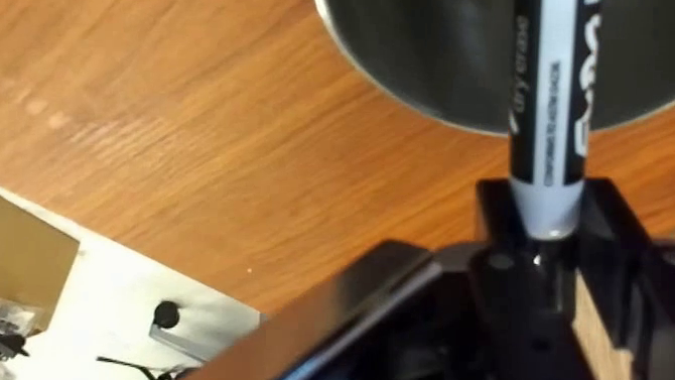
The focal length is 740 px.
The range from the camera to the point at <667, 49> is 17.4cm.
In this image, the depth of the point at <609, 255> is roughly 13.6cm.
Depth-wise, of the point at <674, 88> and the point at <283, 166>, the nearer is the point at <674, 88>.
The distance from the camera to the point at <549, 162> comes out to 14.1cm.
